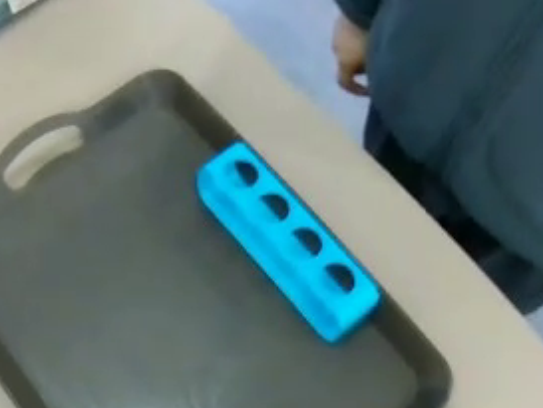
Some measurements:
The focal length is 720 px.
**Question:** Please tell me the depth of point 351,239 as seen from the camera. Answer in centimetres.
**Answer:** 62.6 cm

**Question:** What is the direct line distance between point 388,116 and the small blue four-hole rack at 289,241? Answer in centimetres.
**Answer:** 22.0 cm

**Question:** Out of the small blue four-hole rack at 289,241 and point 388,116, which one is the farther away?
**Answer:** point 388,116

**Question:** Depth to point 219,100, please. Answer in centimetres.
**Answer:** 67.9 cm

**Question:** I need to know which is nearer the camera, point 205,134 or point 418,339.
**Answer:** point 418,339

**Question:** I'd like the distance from the camera to point 257,88. Answer in centimetres.
**Answer:** 68.8 cm

